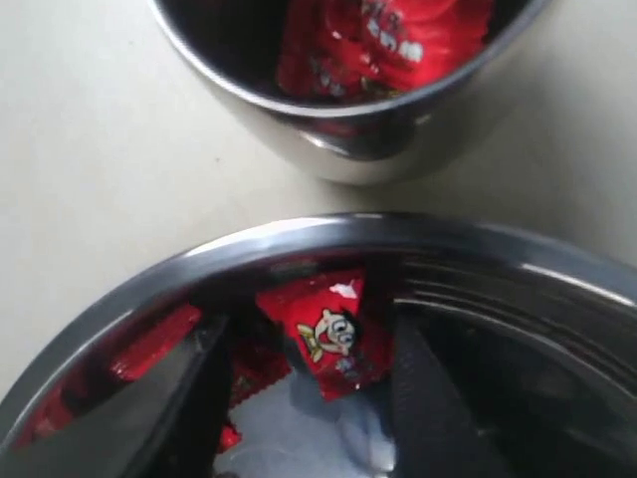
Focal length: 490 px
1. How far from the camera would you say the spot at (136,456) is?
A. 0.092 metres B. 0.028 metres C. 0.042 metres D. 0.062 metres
D.
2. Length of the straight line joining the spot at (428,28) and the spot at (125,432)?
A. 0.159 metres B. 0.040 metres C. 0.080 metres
C.
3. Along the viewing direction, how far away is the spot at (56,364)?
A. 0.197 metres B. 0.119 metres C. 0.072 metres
B.
